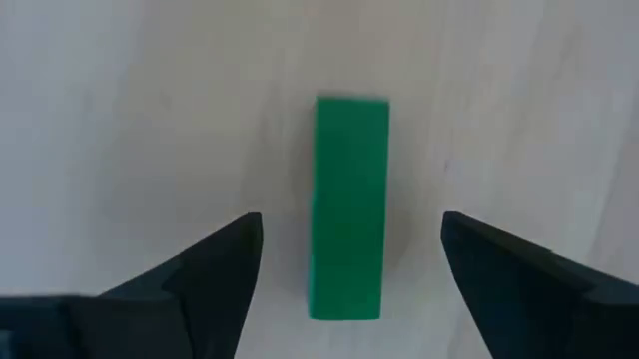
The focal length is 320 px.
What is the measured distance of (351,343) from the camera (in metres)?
0.124

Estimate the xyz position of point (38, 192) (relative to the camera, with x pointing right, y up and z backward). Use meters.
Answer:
(-0.097, -0.005, -0.110)

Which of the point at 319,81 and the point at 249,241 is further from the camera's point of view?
the point at 319,81

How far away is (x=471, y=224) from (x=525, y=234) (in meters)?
0.057

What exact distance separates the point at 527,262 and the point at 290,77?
9.5 centimetres

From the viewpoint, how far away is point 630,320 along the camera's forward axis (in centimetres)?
4.8

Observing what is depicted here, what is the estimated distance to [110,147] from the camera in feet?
0.372

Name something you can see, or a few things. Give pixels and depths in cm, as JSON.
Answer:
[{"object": "green bar block", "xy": [348, 208], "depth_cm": 11.2}]

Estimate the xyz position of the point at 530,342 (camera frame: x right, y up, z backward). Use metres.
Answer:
(0.045, -0.035, -0.067)

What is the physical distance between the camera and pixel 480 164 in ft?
0.423

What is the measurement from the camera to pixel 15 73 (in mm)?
109

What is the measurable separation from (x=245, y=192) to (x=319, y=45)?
0.063 metres

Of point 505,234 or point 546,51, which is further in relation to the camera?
point 546,51

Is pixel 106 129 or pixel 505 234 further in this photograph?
pixel 106 129

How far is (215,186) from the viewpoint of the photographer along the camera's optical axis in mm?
118

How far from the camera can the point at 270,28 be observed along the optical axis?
12.0 cm

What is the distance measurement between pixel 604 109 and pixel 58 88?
215mm

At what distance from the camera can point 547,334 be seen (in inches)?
2.45
